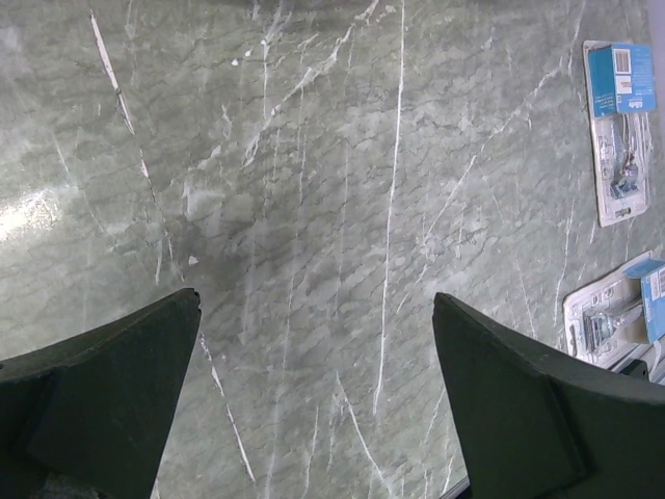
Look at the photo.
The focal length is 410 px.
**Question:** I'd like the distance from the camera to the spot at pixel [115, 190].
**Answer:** 21 centimeters.

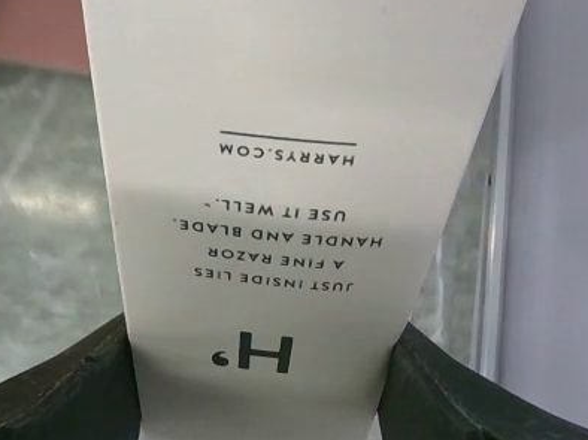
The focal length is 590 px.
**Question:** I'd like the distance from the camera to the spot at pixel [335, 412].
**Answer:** 13 centimeters.

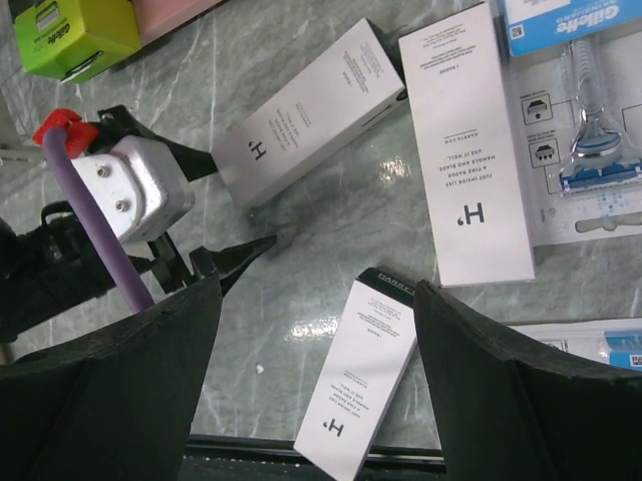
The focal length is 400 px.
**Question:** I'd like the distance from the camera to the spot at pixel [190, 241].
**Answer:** 41 centimeters.

